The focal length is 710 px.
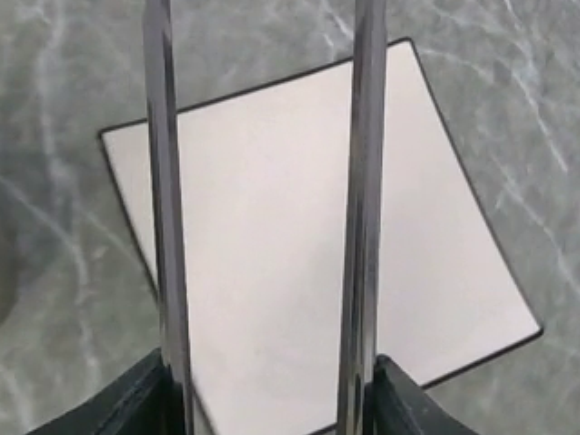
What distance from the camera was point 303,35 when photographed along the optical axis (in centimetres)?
49.9

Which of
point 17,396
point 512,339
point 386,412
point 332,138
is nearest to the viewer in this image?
point 386,412

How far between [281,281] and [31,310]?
14.7 cm

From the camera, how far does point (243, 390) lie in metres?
0.401

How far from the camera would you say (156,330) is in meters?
0.420

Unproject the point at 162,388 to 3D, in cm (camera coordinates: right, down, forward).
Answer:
(-2.3, 3.0, 12.4)

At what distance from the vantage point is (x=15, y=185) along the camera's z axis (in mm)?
432

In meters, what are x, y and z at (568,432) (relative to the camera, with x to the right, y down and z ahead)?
(0.181, 0.140, 0.446)

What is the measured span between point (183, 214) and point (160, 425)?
1.017 ft

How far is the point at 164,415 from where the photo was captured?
0.411 ft

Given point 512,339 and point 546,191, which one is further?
point 546,191

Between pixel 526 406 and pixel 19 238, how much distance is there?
1.092ft

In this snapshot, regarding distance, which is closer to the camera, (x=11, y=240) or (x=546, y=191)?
(x=11, y=240)

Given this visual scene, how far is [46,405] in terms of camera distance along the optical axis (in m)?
0.397

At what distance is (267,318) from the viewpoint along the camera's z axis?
1.377 ft

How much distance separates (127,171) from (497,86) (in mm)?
269

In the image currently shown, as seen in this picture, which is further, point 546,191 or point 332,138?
point 546,191

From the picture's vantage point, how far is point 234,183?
1.448ft

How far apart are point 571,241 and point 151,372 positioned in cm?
42.5

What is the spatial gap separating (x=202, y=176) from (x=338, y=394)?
154 millimetres

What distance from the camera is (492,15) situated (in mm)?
534

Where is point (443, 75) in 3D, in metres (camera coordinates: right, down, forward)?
(0.108, -0.100, 0.510)

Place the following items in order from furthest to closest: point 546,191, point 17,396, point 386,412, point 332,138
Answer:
point 546,191
point 332,138
point 17,396
point 386,412
